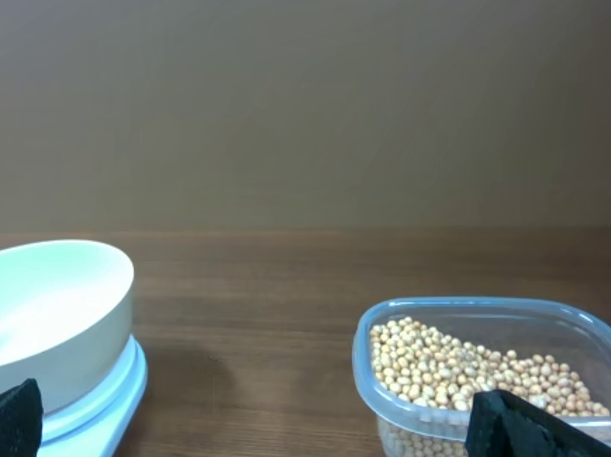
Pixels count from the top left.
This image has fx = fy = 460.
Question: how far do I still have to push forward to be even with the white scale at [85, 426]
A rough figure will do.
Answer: 0.15m

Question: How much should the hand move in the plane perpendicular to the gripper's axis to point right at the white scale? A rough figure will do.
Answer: left: 0.12m / down: 0.17m

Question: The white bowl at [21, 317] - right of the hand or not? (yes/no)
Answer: no

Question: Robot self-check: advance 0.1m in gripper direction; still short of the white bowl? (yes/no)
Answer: yes

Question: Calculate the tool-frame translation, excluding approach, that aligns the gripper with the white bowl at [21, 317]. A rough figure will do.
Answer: left: 0.21m / down: 0.15m

